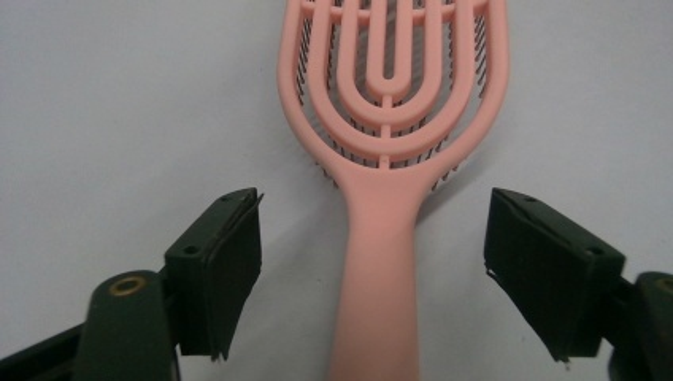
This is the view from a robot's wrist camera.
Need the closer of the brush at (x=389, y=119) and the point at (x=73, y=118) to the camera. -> The brush at (x=389, y=119)
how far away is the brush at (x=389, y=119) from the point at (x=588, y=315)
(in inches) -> 2.8 in
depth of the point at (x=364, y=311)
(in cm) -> 9.5 cm
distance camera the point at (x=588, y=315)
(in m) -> 0.067 m
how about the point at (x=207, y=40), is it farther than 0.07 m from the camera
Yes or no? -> Yes
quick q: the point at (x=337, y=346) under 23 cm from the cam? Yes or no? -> Yes
